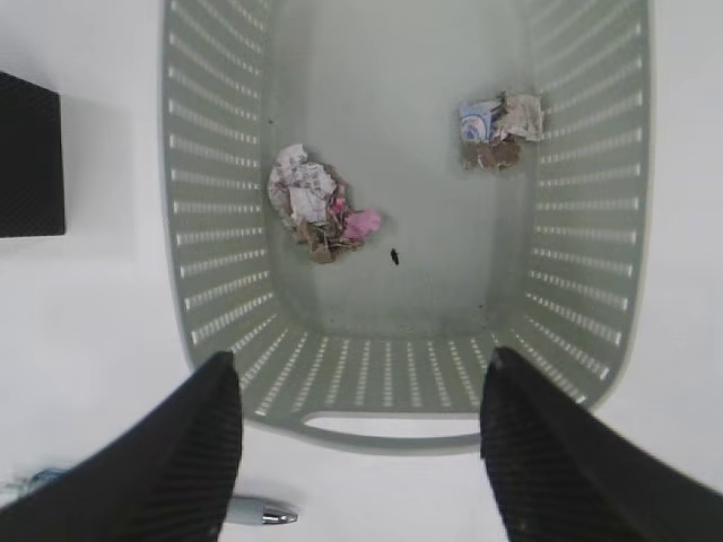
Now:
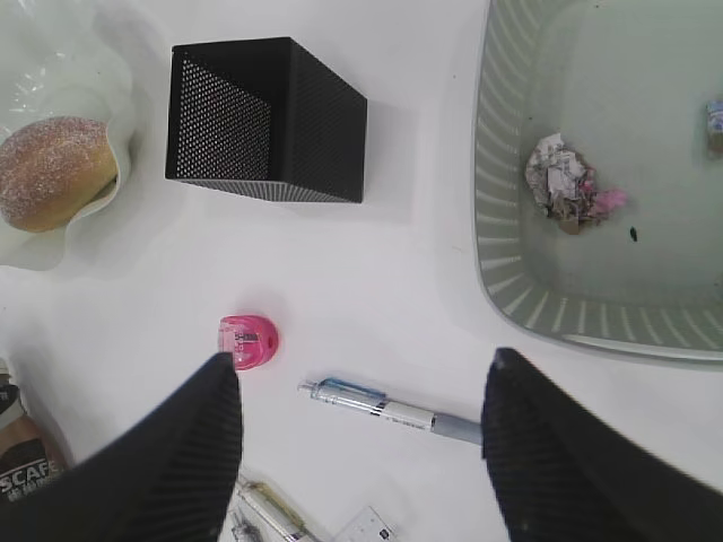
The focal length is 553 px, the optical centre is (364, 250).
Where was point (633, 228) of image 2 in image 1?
[393, 250]
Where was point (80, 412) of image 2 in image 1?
out of view
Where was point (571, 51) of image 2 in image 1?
[311, 40]
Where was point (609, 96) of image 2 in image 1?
[357, 96]
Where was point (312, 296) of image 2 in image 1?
[7, 363]
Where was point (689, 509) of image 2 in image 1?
on the gripper
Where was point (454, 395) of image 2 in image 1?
hidden
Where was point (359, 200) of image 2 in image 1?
[61, 230]
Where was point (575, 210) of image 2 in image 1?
[323, 238]
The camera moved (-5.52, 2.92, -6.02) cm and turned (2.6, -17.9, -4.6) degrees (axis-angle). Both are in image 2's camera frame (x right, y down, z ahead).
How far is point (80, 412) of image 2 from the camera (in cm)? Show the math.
Match in image 1: out of view, so can't triangulate
Depth by eye ~ 46.2 cm
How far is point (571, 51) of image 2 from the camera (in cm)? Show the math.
Match in image 1: (311, 40)
Lens distortion: small
With the camera's turn undone = (311, 40) rotated by (-2.6, 17.9, 4.6) degrees = (502, 67)
Shift in x = 502 - 571 = -69 px
Pixels from centre = 502 - 364 = 138 px
Depth = (focal length * move right - pixels from centre * move ahead) / shift = (553 * (-5.52) - 138 * (-6.02)) / (-69) = (-3052.56 - (-830.76)) / (-69) = -2221.8 / (-69) = 32.2 cm
